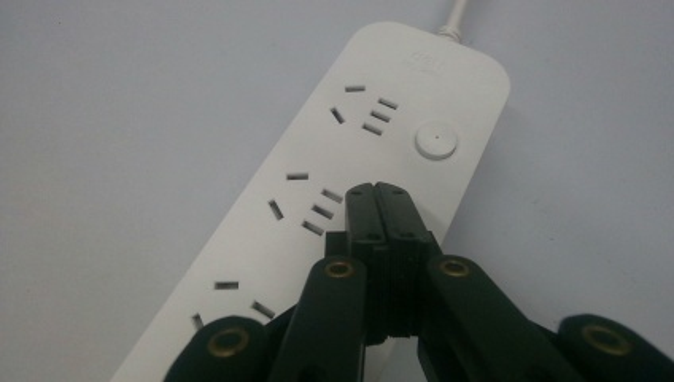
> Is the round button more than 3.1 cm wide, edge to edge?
no
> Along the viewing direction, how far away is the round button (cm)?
12.1 cm
